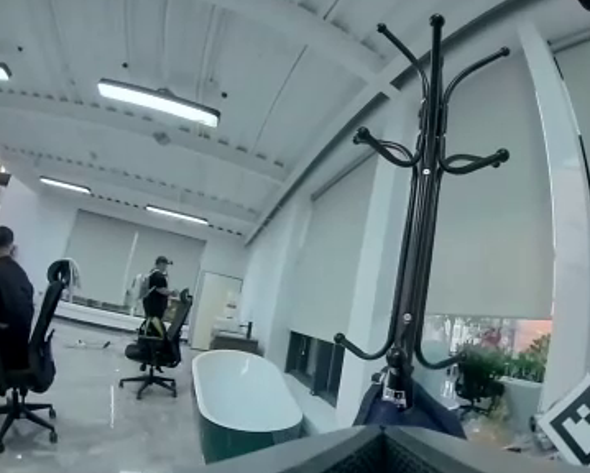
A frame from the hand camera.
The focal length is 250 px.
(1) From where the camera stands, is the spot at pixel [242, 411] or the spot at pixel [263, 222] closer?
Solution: It looks like the spot at pixel [242, 411] is nearer.
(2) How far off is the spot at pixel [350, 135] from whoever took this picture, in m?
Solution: Roughly 2.27 meters.
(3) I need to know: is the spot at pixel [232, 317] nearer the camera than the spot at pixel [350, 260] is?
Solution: no
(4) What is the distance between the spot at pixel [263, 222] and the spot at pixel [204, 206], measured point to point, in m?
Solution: approx 1.14 meters
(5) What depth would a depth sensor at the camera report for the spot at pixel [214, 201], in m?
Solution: Its depth is about 4.73 meters.
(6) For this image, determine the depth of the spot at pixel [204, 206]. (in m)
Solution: It's about 4.67 meters away.
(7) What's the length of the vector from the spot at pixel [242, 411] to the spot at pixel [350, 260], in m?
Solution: That's roughly 1.27 meters.
